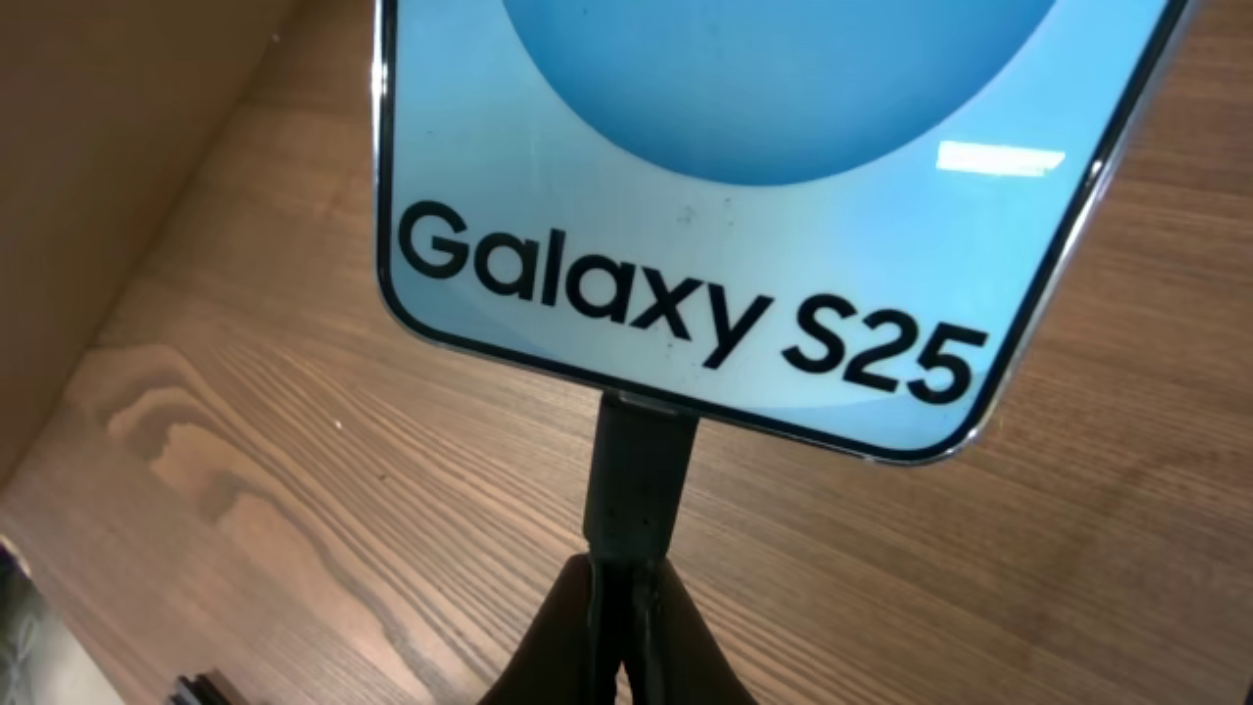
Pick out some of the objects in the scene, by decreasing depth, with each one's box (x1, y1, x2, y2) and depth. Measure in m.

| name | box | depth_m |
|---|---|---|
| brown cardboard box | [0, 0, 294, 480] | 0.632 |
| black plastic part | [583, 392, 699, 562] | 0.079 |

